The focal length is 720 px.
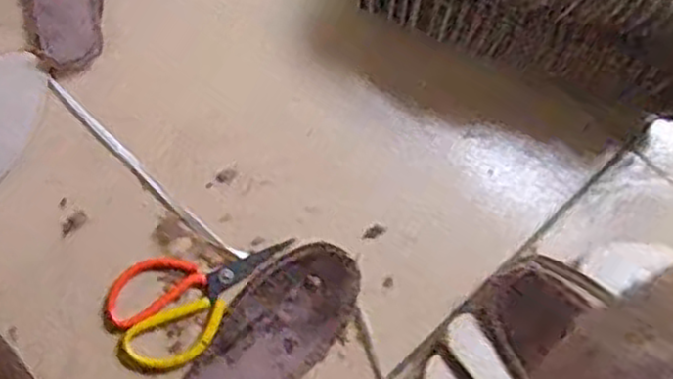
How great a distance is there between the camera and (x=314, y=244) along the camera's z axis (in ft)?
2.17

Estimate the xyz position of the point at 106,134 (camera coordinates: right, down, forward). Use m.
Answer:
(-0.213, -0.048, 0.642)

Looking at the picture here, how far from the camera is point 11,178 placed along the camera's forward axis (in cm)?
63.1

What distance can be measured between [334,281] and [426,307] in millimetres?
84

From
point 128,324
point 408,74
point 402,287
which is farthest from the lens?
point 408,74

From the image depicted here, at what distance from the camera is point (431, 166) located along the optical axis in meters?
0.73

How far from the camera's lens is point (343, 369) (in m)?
0.65

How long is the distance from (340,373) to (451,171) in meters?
0.22

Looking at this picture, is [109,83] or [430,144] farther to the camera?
[430,144]

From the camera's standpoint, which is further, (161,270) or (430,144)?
(430,144)

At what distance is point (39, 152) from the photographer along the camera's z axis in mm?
632

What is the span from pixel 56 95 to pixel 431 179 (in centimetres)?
36.4

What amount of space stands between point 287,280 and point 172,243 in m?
0.10

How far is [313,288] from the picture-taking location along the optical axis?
2.132 feet

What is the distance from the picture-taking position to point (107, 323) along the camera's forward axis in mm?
601

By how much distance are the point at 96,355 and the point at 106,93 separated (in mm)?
240

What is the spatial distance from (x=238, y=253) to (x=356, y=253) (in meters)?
0.11

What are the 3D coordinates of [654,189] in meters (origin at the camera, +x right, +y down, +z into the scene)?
(0.283, -0.006, 0.780)

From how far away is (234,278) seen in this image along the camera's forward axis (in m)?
0.64

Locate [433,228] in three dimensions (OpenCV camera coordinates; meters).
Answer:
(0.080, 0.033, 0.709)

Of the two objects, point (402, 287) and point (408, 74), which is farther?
point (408, 74)

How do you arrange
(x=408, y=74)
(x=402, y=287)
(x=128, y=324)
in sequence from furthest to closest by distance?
1. (x=408, y=74)
2. (x=402, y=287)
3. (x=128, y=324)

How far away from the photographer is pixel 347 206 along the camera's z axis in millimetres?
697
